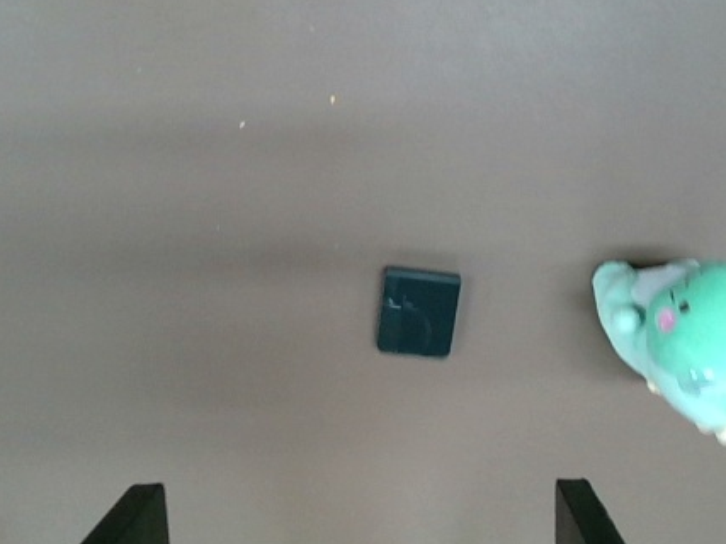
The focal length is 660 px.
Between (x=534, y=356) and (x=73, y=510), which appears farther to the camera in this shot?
(x=73, y=510)

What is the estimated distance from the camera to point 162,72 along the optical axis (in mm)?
579

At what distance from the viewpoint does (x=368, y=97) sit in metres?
0.574

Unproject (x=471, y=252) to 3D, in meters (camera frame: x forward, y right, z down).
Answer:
(0.612, 0.102, -0.018)

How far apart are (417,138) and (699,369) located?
0.975 ft

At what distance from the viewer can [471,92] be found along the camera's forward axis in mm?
566

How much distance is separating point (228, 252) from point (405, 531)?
355 millimetres

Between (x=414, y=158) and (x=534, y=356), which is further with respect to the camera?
(x=534, y=356)

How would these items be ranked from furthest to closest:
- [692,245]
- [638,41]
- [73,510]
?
1. [73,510]
2. [692,245]
3. [638,41]

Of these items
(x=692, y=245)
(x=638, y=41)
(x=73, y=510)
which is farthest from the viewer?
(x=73, y=510)

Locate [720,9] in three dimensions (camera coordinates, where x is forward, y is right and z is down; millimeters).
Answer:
(530, 302, -223)

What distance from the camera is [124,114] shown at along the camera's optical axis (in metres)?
0.592

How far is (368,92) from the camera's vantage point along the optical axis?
0.572 metres

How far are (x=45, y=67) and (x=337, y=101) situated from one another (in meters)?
0.256

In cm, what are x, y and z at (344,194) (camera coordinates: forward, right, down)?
(60.2, -1.7, -7.1)

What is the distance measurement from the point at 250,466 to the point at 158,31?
17.07 inches

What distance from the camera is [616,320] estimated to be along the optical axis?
53.5cm

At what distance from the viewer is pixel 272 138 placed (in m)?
0.591

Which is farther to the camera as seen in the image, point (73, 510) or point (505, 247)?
point (73, 510)

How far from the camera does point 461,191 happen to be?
0.594 metres

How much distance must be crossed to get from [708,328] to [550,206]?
0.626 ft

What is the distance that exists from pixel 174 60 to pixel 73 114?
4.12 inches

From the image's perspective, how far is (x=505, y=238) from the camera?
0.606 meters
